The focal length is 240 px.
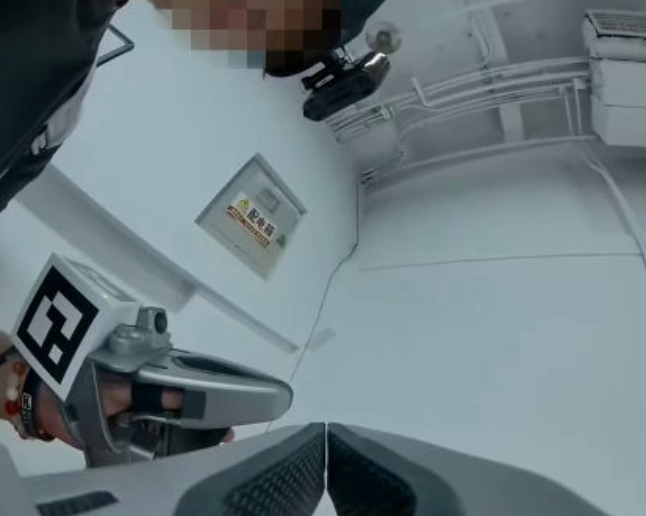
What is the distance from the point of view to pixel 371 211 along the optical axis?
204.7cm

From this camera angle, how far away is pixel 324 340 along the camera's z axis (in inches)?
54.56

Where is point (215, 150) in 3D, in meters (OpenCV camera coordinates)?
(-0.533, -0.551, 1.124)

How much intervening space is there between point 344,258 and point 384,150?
981mm

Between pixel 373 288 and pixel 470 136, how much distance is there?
4.914ft

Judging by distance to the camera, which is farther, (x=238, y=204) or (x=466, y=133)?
(x=466, y=133)

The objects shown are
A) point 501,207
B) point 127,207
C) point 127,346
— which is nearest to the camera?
point 127,346

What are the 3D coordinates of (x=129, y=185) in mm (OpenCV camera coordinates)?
(-768, -323, 807)

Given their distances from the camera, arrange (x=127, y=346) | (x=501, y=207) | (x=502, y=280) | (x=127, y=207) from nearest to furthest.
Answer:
(x=127, y=346) → (x=127, y=207) → (x=502, y=280) → (x=501, y=207)

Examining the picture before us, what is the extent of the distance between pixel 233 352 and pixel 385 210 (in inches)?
61.44

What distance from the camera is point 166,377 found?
11.7 centimetres

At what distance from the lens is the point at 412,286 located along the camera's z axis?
130.6 cm

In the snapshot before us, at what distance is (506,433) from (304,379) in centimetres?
107.1

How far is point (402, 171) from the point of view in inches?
77.12

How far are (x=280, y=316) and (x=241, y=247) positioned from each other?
1.391ft

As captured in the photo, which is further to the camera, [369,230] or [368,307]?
[369,230]

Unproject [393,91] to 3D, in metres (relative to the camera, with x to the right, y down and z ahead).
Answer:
(0.491, -1.222, 1.564)

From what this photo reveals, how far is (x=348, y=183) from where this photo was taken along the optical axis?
1.968 m

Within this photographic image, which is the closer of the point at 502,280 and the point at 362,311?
the point at 502,280

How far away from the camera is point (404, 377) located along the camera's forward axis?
97.3 centimetres

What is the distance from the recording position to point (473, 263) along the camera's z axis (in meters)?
1.173

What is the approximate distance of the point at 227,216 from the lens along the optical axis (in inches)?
45.38

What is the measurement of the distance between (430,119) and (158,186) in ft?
5.774
